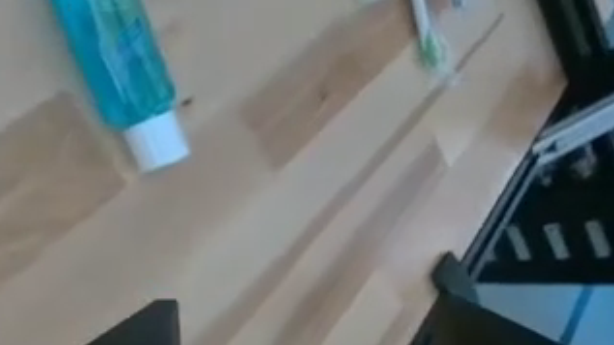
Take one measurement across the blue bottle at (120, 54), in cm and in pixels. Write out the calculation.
Real size ≈ 3.2 cm
Edges: (81, 71), (155, 41)
Size in pixels = √((155 - 81)² + (71 - 41)²) = 80 px
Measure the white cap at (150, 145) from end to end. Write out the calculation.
Real size ≈ 2.2 cm
Edges: (132, 154), (181, 132)
Size in pixels = √((181 - 132)² + (154 - 132)²) = 54 px
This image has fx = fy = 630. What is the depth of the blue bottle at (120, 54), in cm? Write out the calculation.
Depth = focal length × real size / size in pixels = 630 × 3.2 / 80 = 25.2 cm
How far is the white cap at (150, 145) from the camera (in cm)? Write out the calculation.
Depth = focal length × real size / size in pixels = 630 × 2.2 / 54 = 25.7 cm
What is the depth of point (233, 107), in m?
0.307
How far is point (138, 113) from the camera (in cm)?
25.1
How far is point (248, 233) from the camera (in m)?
0.306
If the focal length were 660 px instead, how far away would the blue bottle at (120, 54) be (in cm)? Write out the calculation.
Depth = focal length × real size / size in pixels = 660 × 3.2 / 80 = 26.4 cm
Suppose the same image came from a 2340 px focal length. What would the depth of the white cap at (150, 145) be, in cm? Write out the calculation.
Depth = focal length × real size / size in pixels = 2340 × 2.2 / 54 = 95.3 cm
